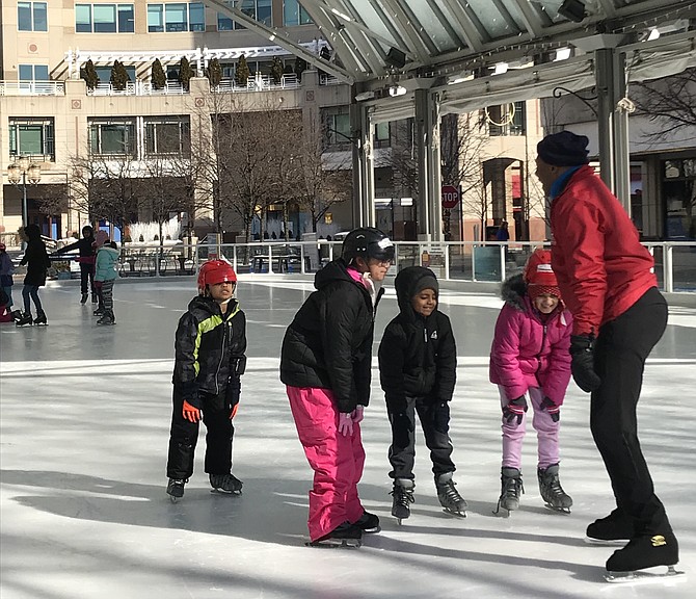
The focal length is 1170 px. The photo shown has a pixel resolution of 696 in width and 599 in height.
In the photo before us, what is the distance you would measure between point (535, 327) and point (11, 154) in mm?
65324

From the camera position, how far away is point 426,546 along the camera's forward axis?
494cm

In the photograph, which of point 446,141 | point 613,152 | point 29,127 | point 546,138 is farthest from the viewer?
point 29,127

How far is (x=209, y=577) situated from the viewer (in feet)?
14.9

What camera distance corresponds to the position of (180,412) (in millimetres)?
5938

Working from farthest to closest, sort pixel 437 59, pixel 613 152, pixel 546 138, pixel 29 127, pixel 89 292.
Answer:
pixel 29 127 → pixel 89 292 → pixel 437 59 → pixel 613 152 → pixel 546 138

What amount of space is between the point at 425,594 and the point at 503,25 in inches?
681

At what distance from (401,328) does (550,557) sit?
48.4 inches

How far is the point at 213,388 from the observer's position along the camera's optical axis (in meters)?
5.88

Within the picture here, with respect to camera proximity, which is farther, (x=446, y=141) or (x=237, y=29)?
(x=237, y=29)

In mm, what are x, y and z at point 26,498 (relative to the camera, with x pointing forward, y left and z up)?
(6047, 1661, -1027)

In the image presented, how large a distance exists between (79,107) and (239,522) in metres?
64.4

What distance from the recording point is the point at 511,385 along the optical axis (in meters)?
5.43

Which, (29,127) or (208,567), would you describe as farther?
(29,127)

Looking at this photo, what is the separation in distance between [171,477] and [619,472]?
95.2 inches

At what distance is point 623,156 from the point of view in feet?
59.7

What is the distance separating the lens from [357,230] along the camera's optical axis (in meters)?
4.98

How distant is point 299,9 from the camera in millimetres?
68438

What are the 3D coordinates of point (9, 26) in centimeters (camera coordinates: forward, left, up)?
(6888, 1989, 1604)

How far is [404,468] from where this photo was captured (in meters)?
5.41

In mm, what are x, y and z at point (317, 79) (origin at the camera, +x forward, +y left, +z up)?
(62969, 1648, 11816)

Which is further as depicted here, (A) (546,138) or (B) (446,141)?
(B) (446,141)

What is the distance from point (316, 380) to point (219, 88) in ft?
202
